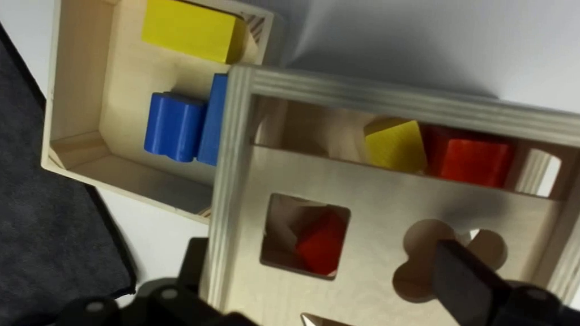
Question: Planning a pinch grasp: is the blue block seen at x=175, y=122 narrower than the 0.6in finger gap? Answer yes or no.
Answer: no

